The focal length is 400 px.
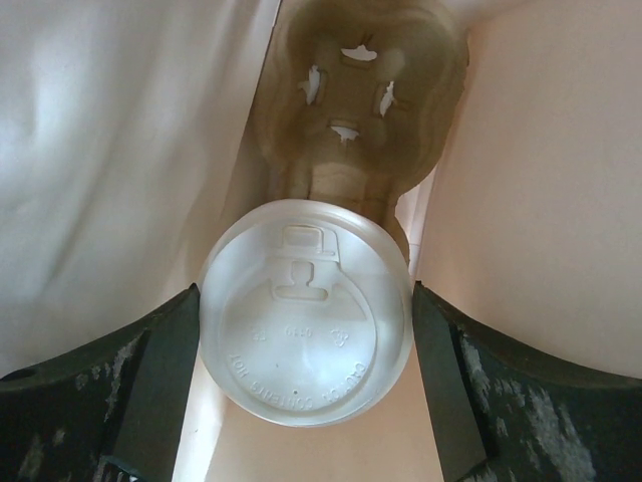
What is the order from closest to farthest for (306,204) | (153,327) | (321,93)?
(153,327) < (306,204) < (321,93)

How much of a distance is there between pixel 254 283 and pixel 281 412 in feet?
0.163

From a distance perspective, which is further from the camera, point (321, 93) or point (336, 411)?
point (321, 93)

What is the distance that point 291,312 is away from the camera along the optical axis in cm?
13.9

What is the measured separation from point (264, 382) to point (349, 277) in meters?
0.050

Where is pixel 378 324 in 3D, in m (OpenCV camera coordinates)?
(0.019, 0.029, 0.139)

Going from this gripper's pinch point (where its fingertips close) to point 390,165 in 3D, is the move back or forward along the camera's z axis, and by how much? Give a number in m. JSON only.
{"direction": "forward", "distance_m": 0.025}

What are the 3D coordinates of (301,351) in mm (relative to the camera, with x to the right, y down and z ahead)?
(-8, 39, 142)

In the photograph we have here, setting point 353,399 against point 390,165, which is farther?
point 390,165

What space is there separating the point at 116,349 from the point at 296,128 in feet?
0.402

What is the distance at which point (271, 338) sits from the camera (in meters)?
0.141

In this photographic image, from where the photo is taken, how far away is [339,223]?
0.131 m

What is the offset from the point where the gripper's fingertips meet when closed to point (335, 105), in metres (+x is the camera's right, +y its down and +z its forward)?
(0.011, -0.080, 0.025)

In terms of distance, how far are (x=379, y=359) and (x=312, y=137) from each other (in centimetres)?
9.8

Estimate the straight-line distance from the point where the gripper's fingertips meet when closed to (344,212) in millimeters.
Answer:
36

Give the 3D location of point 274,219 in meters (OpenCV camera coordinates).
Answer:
(-0.016, -0.008, 0.130)

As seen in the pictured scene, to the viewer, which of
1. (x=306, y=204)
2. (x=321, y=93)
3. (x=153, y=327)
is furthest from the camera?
(x=321, y=93)

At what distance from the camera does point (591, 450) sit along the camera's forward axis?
0.110ft

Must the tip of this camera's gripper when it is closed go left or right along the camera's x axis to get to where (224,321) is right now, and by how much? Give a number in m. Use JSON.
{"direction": "left", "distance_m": 0.023}

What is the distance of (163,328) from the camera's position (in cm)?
10.2

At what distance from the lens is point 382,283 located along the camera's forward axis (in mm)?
136

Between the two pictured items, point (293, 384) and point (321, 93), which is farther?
point (321, 93)

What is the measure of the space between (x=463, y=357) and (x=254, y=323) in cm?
8.0

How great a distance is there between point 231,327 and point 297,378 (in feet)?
0.116

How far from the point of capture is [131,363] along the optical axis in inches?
3.13

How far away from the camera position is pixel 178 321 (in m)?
0.112

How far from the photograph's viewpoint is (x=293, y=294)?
137mm
